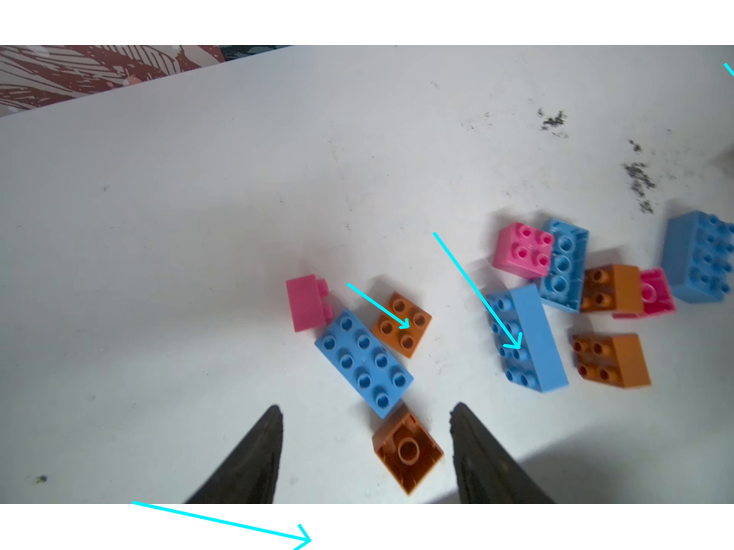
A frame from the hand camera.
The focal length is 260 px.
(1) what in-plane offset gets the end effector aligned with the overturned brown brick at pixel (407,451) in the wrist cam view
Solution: 27 mm right, 81 mm down
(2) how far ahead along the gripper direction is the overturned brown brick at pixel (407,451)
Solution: 36 mm
